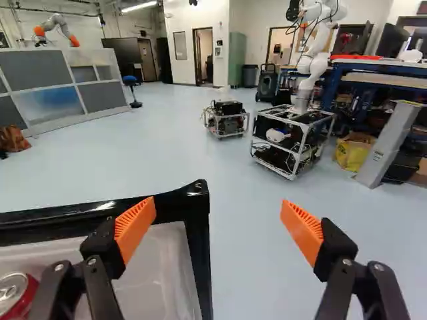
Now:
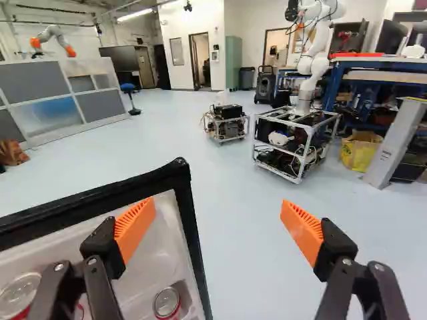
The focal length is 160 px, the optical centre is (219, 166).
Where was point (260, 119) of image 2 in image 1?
[259, 116]
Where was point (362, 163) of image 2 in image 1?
[356, 163]
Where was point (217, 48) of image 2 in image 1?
[220, 44]
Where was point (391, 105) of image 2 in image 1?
[387, 107]
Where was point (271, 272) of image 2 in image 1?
[261, 259]
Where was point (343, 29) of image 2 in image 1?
[345, 30]
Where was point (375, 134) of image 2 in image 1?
[370, 135]
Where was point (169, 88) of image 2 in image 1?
[171, 82]
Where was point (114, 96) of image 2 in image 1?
[116, 88]
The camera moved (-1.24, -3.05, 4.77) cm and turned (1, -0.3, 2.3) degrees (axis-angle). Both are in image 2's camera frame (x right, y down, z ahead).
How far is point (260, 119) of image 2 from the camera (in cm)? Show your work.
In image 1: (259, 116)
Lens distortion: small
Without the rotation = (259, 116) rotated by (-1, 0.3, -2.3) degrees = (258, 117)
Parallax in x = 258 - 260 = -2 px, too small to triangulate
Depth by eye ~ 149.5 cm
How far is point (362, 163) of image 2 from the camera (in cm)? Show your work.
In image 1: (356, 163)
Lens distortion: small
Without the rotation = (356, 163) rotated by (-1, 0.3, -2.3) degrees = (357, 160)
Parallax in x = 357 - 362 = -5 px, too small to triangulate
Depth by eye ~ 160.6 cm
